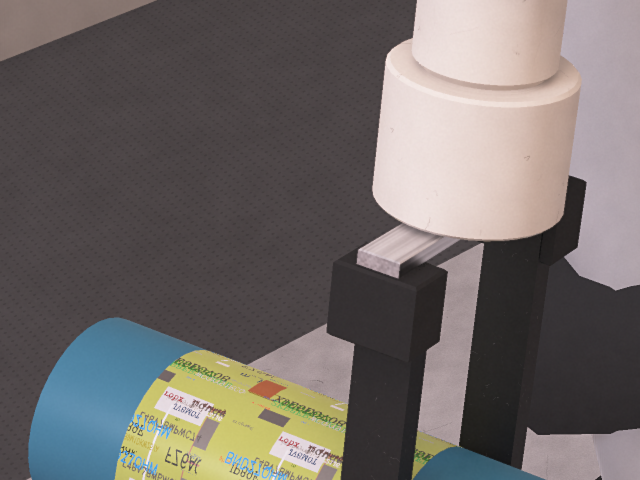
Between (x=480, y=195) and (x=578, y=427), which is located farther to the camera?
(x=578, y=427)

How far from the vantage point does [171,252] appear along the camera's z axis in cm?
349.0

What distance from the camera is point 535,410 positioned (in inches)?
49.22

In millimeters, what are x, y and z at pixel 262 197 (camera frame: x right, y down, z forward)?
(-77, -57, 3550)

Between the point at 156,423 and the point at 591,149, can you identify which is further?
the point at 591,149

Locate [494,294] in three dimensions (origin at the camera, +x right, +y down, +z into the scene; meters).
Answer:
(0.062, 0.019, 0.942)

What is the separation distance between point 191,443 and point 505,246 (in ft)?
0.438

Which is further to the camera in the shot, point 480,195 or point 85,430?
point 85,430

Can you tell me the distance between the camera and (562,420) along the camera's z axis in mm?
1251

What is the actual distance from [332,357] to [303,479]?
0.661 m

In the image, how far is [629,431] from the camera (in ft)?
4.127

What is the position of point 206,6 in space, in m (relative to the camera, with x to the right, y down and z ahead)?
(-0.175, -0.359, 4.064)

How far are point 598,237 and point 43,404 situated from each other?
0.331 meters

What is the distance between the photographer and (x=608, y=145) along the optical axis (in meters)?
1.188

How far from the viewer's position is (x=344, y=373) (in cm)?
157.4

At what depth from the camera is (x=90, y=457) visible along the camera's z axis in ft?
3.182

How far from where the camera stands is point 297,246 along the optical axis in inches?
134.88

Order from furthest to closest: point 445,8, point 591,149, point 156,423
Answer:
point 591,149
point 156,423
point 445,8

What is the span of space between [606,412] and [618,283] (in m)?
0.066

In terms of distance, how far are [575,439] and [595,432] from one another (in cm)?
20.1

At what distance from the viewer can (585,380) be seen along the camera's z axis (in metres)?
1.228

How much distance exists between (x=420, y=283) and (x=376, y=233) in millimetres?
2564

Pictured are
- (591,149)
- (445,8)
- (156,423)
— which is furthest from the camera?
(591,149)
